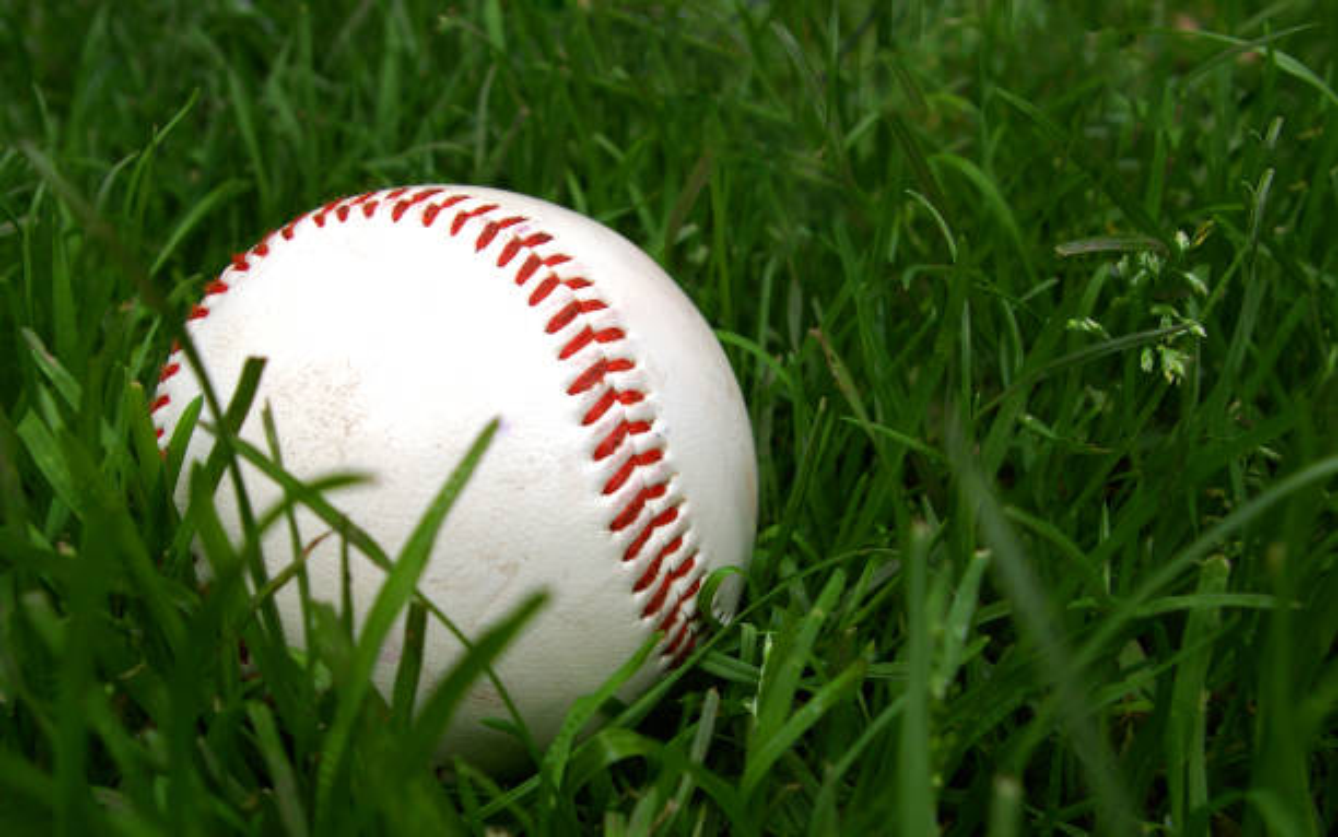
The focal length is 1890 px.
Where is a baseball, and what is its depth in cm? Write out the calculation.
Pixel: (556, 453)
Edges: (259, 243), (726, 610)
Size in pixels = √((726 − 259)² + (610 − 243)²) = 594 px
True size ≈ 7.3 cm
Depth = focal length × true size ÷ size in pixels = 1890 × 7.3 ÷ 594 = 23.2 cm
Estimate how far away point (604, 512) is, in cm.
22.9
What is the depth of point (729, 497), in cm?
24.3
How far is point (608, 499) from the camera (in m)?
0.23
